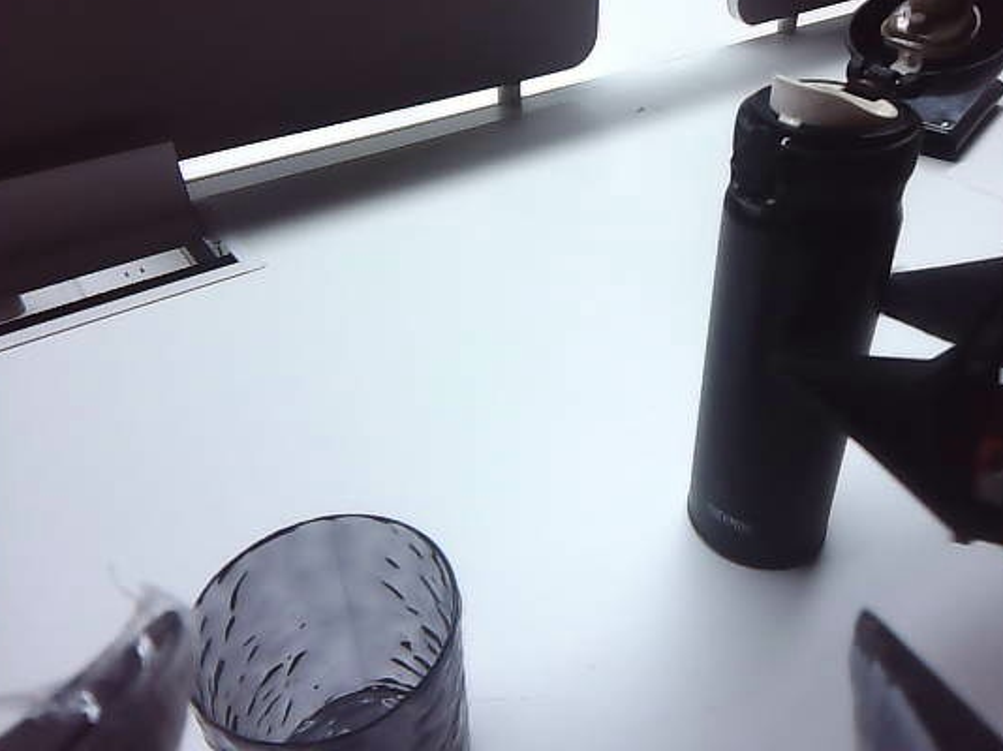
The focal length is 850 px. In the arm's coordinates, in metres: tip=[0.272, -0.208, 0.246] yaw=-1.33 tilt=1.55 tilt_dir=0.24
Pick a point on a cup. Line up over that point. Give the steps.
Cup: pixel (331, 641)
Going straight down, the gripper lands: below the image
Gap right in the image: about -0.092 m
Gap up in the image: about 0.138 m
Image right, in the arm's axes = (cos(yaw), sin(yaw)) = (cos(-1.33), sin(-1.33)) = (0.238, -0.971)
Image up, in the arm's axes = (-sin(yaw), cos(yaw)) = (0.971, 0.238)
Move = gap right * image right + gap up * image up = -0.092 * (0.238, -0.971) + 0.138 * (0.971, 0.238) = (0.112, 0.122) m
Goal = tip + move = (0.272, -0.208) + (0.112, 0.122) = (0.384, -0.086) m
Distance to move = sqrt(0.112^2 + 0.122^2) = 0.166 m
Lined up before moving (within 0.02 m)? 0.166 >= 0.02, so no
